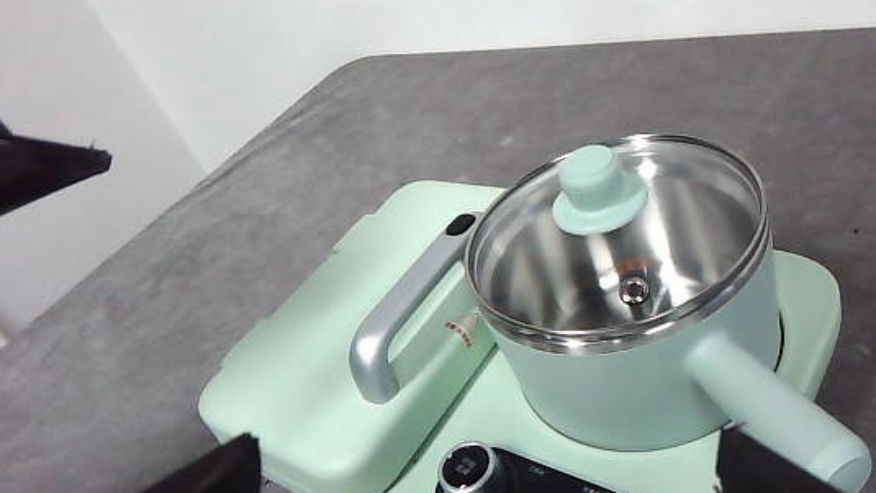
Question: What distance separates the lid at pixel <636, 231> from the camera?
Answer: 38.2 centimeters

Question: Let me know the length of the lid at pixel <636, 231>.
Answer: 15.3 centimeters

